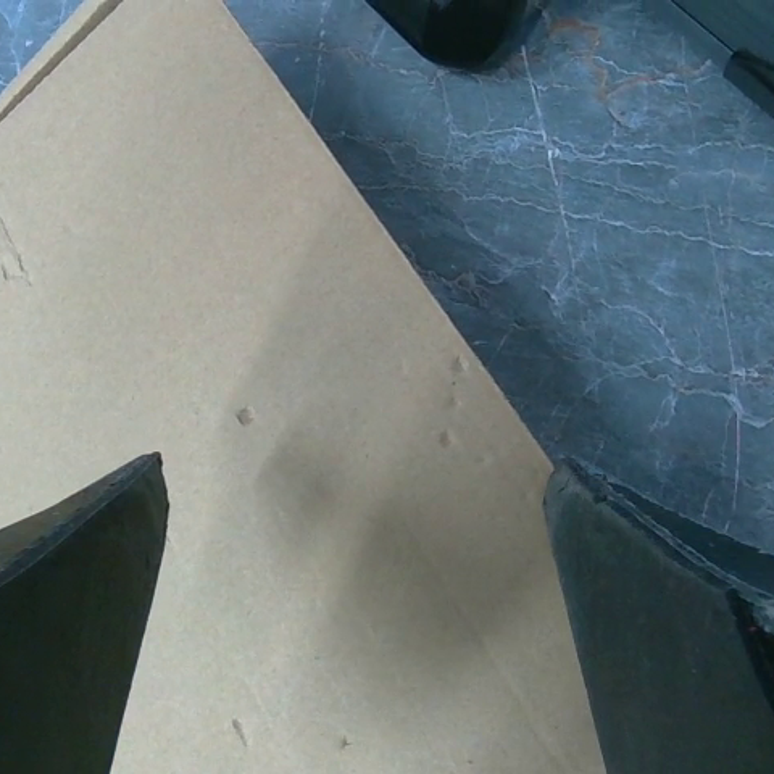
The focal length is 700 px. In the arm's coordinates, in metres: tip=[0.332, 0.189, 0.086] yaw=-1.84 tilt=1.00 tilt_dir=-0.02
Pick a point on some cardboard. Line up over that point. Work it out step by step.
Cardboard: pixel (136, 289)
Going straight down, the gripper lands at: (380, 464)
Offset right in the picture: about -0.069 m
Offset up in the picture: about 0.046 m
Picture right, in the arm's axes = (cos(yaw), sin(yaw)) = (cos(-1.84), sin(-1.84)) = (-0.266, -0.964)
Picture up, in the arm's axes = (-sin(yaw), cos(yaw)) = (0.964, -0.266)
Move = offset right * picture right + offset up * picture up = -0.069 * (-0.266, -0.964) + 0.046 * (0.964, -0.266) = (0.063, 0.054) m
Target = tip + move = (0.332, 0.189) + (0.063, 0.054) = (0.395, 0.243) m
Distance to move = sqrt(0.063^2 + 0.054^2) = 0.083 m
Lined up already (within 0.02 m)? 0.083 >= 0.02, so no
